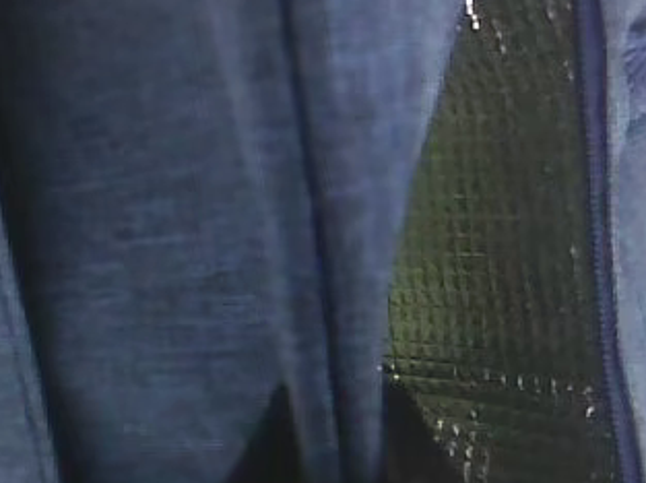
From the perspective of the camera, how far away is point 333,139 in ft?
0.308

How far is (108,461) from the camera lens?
12.9 centimetres

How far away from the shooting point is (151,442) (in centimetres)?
12.4

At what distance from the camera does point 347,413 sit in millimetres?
97

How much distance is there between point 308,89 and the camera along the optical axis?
0.093 metres

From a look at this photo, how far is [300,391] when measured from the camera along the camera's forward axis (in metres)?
0.099

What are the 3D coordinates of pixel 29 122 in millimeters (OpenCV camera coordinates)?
(-34, -14, 119)

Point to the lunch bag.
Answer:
[157,182]

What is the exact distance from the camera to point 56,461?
12.9cm

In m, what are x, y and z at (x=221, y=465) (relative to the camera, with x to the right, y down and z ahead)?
(-0.012, 0.026, 0.120)

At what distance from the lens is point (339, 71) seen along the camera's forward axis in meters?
0.093
